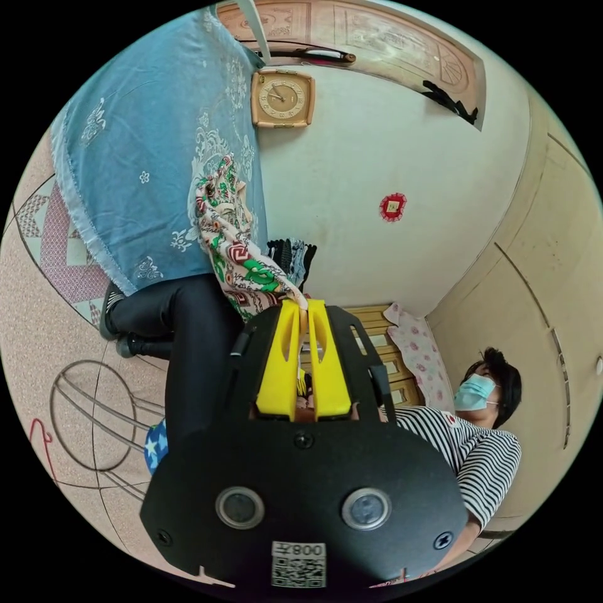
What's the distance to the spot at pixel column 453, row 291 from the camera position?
7ft.
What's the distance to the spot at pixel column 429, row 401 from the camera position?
5ft.
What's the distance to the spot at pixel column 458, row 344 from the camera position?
7ft.
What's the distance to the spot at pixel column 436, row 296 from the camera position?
8ft.
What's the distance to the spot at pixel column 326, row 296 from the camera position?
7ft.
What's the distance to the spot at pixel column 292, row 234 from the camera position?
5ft.
